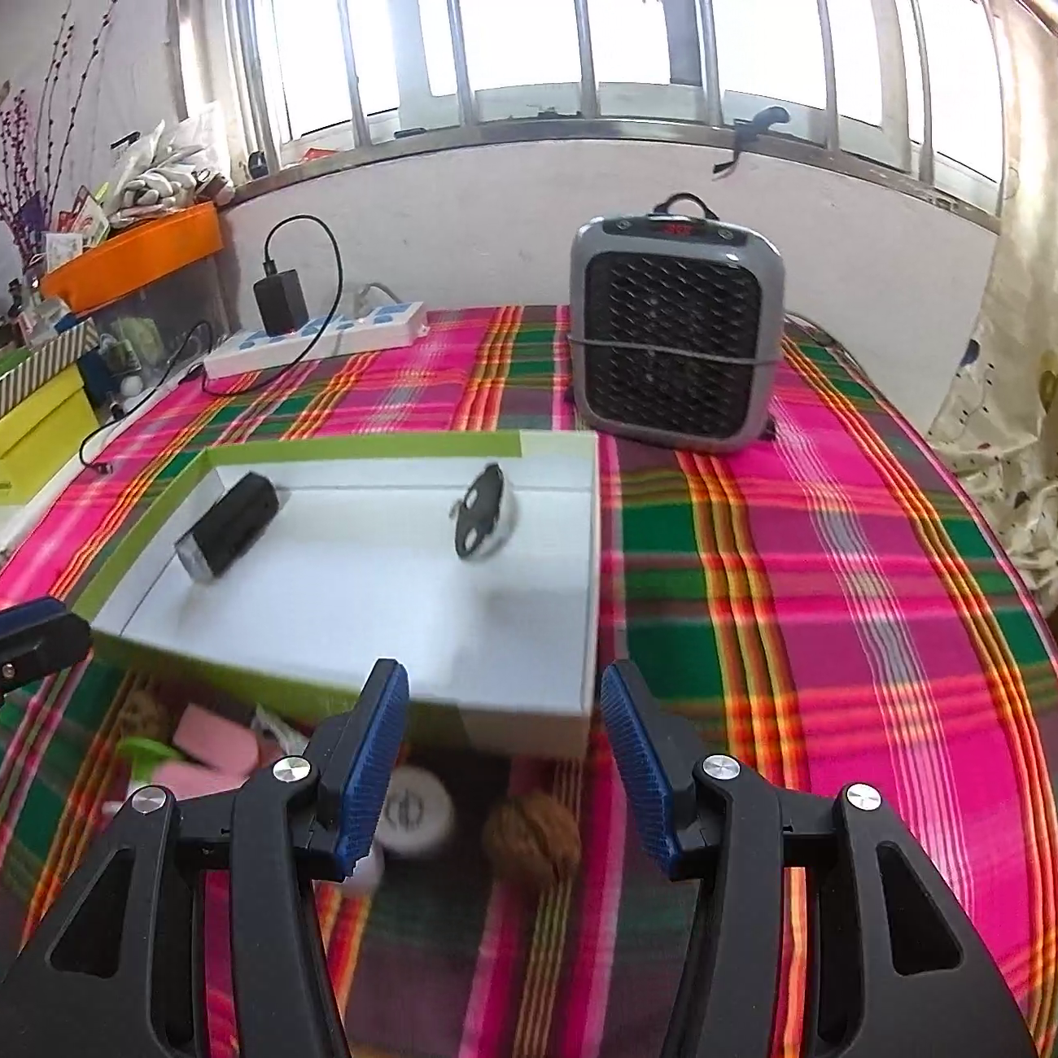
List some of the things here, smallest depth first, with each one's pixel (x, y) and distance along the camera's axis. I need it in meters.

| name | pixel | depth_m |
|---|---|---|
| white round cap | [416, 819] | 0.130 |
| pink eraser | [186, 780] | 0.132 |
| pink eraser | [209, 738] | 0.147 |
| black and white object | [486, 517] | 0.209 |
| black and white object | [225, 532] | 0.230 |
| gray portable heater | [675, 338] | 0.231 |
| green and white box | [358, 565] | 0.232 |
| orange tray | [141, 255] | 0.399 |
| white power strip | [399, 325] | 0.433 |
| black power adapter | [279, 296] | 0.436 |

